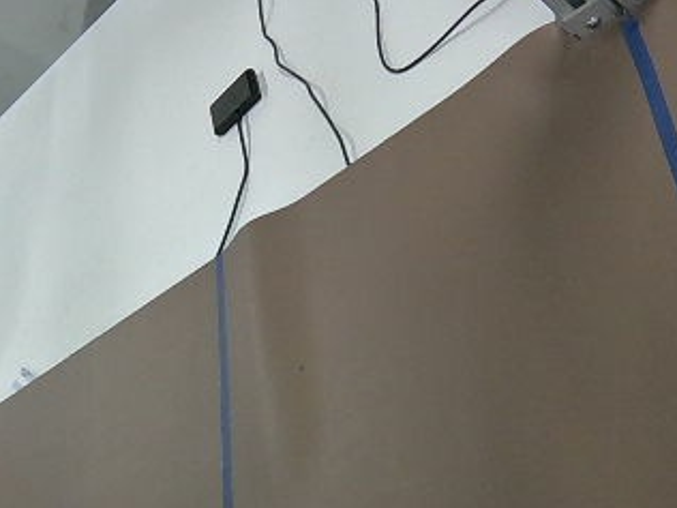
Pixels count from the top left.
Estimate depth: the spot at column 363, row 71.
Estimated at 1.008 meters.
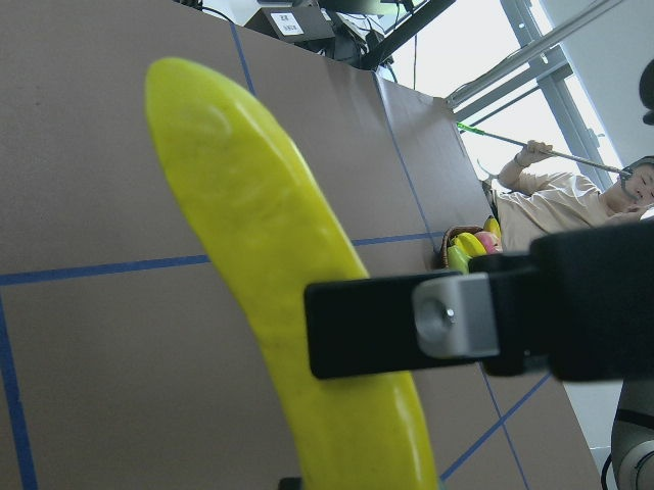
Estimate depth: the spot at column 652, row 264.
Estimated at 0.083 meters.
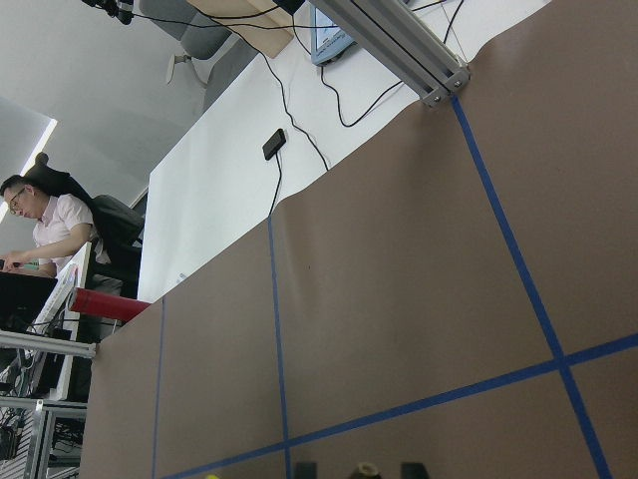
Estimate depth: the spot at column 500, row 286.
Estimated at 0.498 meters.
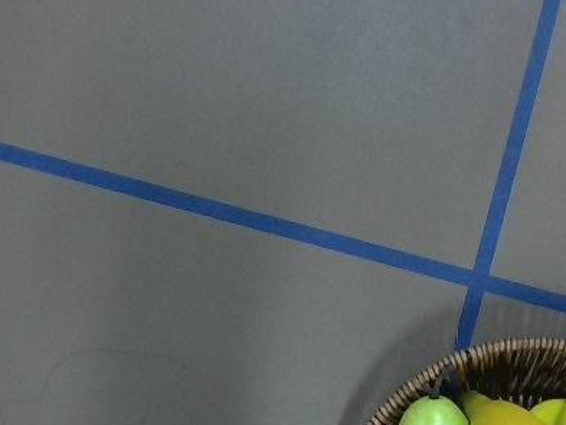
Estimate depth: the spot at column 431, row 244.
Estimated at 0.389 meters.
